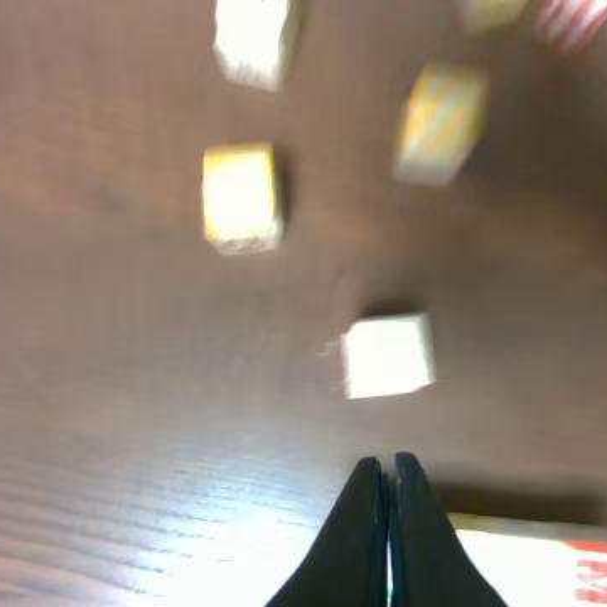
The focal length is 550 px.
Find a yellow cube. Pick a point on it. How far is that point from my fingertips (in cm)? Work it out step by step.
Where the fingertips would meet: pixel (376, 502), depth ≈ 9.5 cm
Yellow cube: pixel (241, 213), depth ≈ 26.2 cm
Ahead = object depth - fingertip depth = 26.2 - 9.5 = 16.7 cm
Right of the fingertips ≈ -6.5 cm
Down from the fingertips ≈ -7.7 cm
Distance = √(ahead² + right² + down²) = √(16.7² + (-6.5)² + (-7.7)²) = 19.5 cm
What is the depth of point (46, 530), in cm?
26.3
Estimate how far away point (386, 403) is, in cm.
27.6
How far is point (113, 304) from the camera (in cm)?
28.3
